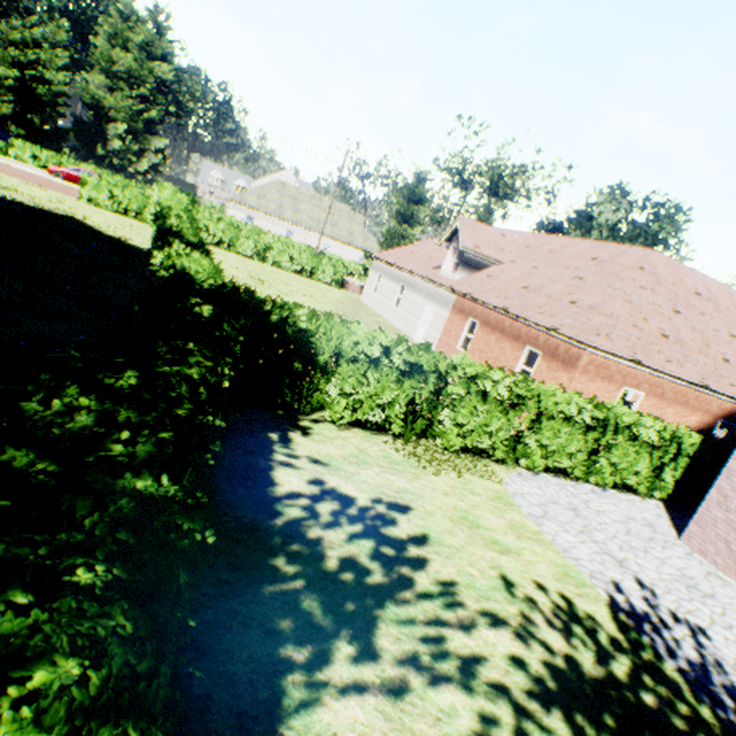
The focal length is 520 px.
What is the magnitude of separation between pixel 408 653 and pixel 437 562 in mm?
2128

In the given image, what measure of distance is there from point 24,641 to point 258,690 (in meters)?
3.14

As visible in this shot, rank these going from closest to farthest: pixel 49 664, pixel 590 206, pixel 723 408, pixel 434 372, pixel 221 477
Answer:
1. pixel 49 664
2. pixel 221 477
3. pixel 434 372
4. pixel 723 408
5. pixel 590 206

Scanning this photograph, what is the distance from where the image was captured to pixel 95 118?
252 feet

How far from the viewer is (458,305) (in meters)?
26.0

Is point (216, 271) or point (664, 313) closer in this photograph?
point (216, 271)

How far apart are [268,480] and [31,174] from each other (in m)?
38.0

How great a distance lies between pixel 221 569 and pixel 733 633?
8864 mm

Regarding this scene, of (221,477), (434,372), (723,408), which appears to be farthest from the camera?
(723,408)

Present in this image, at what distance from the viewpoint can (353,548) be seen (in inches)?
278

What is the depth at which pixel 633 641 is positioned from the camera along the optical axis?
731 cm

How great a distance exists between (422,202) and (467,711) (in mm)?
40252

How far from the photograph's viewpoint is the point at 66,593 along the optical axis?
86.5 inches

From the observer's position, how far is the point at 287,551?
21.2ft

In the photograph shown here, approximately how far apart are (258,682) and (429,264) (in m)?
29.4

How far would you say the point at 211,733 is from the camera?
3.83 m

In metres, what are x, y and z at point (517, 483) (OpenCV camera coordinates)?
(3.58, 2.81, 12.20)

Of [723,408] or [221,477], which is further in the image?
[723,408]

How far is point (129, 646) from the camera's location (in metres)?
1.85

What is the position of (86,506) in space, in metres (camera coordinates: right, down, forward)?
(-1.51, 0.75, 2.69)

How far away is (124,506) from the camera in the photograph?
2.80m

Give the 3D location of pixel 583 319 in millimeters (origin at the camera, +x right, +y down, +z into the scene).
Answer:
(7601, -1631, 18510)

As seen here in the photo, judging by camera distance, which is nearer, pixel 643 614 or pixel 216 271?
pixel 643 614
